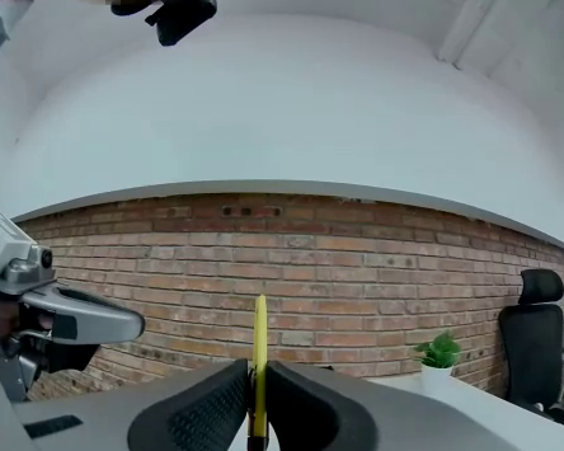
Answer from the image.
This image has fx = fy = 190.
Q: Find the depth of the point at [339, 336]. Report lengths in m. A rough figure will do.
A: Around 0.61 meters
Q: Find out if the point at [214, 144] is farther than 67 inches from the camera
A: No
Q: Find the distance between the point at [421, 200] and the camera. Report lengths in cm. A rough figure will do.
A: Around 71 centimeters
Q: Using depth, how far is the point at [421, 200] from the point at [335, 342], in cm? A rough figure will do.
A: Around 64 centimeters
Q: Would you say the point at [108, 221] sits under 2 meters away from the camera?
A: Yes
